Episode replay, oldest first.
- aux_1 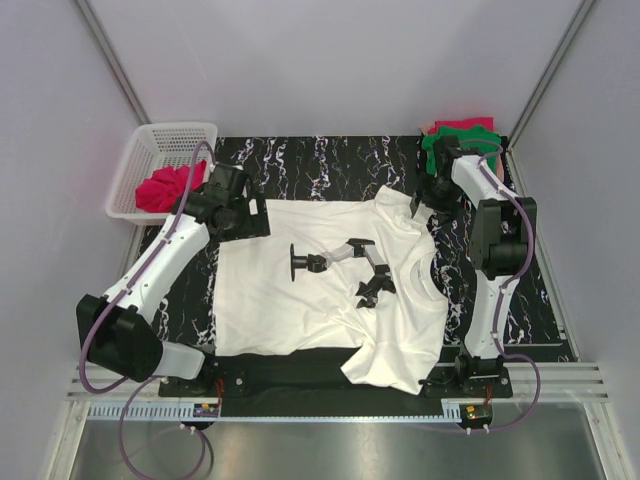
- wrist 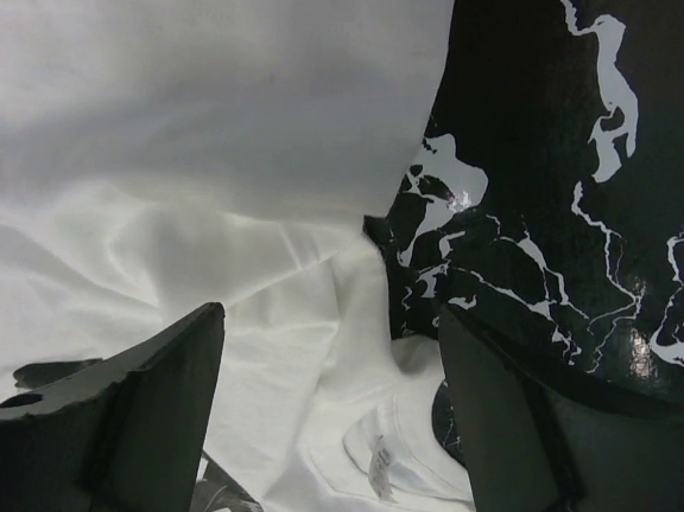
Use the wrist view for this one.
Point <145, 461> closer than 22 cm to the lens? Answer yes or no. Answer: Yes
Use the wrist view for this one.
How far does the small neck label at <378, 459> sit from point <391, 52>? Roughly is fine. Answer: Approximately 22 cm
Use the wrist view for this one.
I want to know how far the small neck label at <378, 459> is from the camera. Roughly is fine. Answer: Approximately 26 cm
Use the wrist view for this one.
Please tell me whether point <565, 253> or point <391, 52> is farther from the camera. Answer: Point <565, 253>
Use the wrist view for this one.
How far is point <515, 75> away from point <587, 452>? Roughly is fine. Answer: Approximately 11 cm
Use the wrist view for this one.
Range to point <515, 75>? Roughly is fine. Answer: Approximately 14 cm
